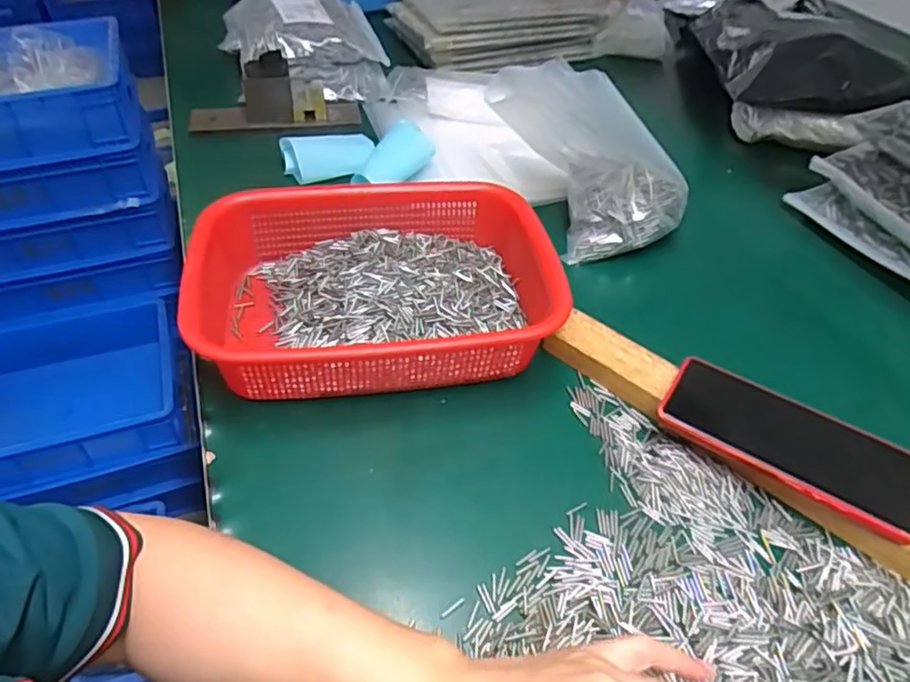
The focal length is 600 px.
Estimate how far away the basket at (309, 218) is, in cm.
51.0
